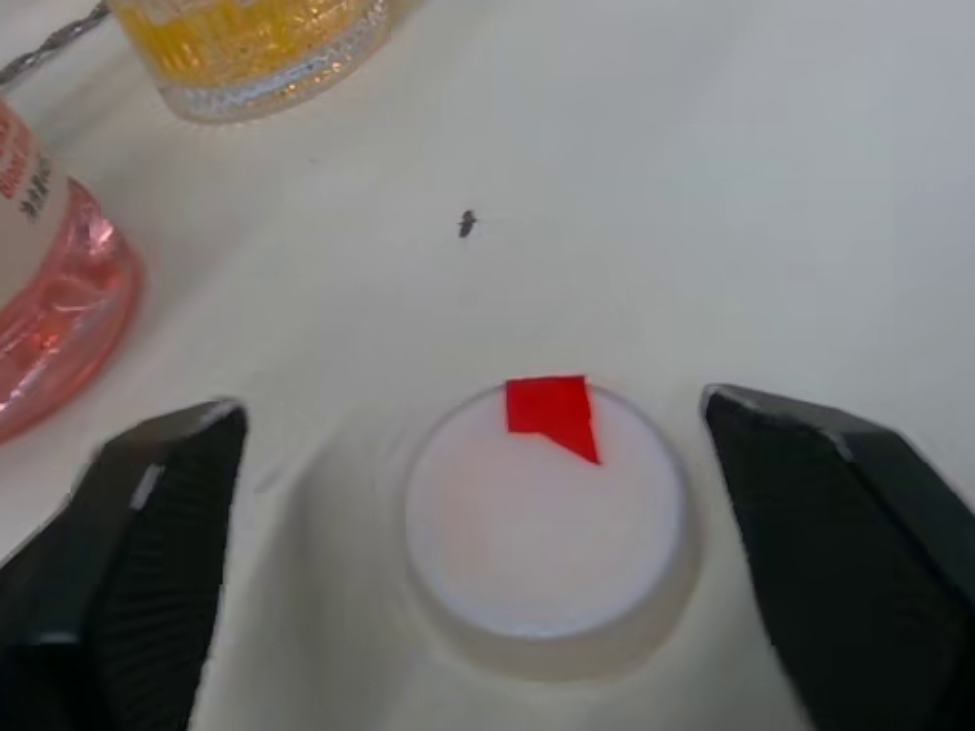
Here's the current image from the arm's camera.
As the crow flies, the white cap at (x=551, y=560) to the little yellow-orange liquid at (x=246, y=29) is 14.6 cm.
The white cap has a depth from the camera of 9.0 cm.
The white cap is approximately 3.5 cm in width.
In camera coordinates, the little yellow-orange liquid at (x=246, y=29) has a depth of 17.7 cm.
